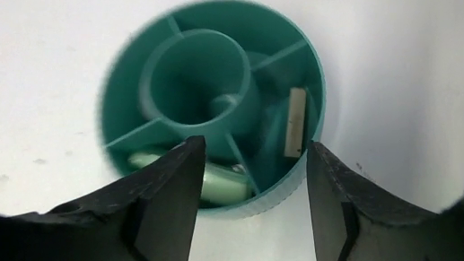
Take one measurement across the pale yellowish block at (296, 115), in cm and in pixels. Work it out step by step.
Real size ≈ 5.2 cm
Opposite edges: (292, 157), (299, 88)
Apparent size = √((299 − 292)² + (157 − 88)²) = 69 px
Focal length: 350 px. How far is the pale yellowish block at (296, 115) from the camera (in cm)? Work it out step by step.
Depth = focal length × real size / apparent size = 350 × 5.2 / 69 = 26.4 cm
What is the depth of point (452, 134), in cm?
28.8
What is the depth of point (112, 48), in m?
0.362
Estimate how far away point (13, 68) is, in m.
0.368
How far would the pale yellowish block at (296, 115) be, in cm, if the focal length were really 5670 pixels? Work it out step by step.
Depth = focal length × real size / apparent size = 5670 × 5.2 / 69 = 427.3 cm
